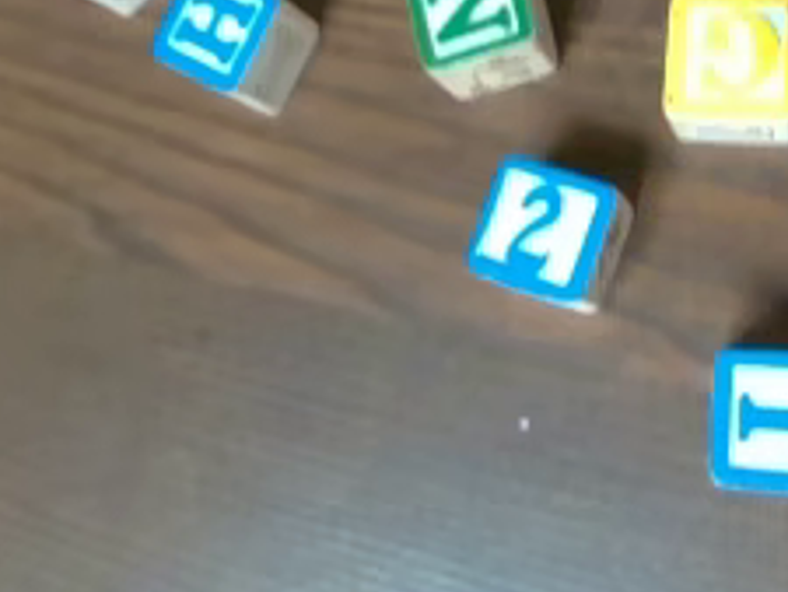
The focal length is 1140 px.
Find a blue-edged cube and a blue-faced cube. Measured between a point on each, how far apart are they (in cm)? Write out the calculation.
Blue-edged cube: pixel (232, 40), depth ≈ 30.9 cm
Blue-faced cube: pixel (786, 394), depth ≈ 24.8 cm
Offset across the image ≈ 15.5 cm
Depth offset = 30.9 − 24.8 = 6.1 cm
Distance = √(offset across the image² + depth offset²) = √(15.5² + 6.1²) = 16.7 cm
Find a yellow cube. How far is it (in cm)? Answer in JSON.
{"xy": [733, 26], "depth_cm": 26.2}
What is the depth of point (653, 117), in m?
0.297
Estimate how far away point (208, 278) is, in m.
0.336
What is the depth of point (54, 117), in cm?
36.4
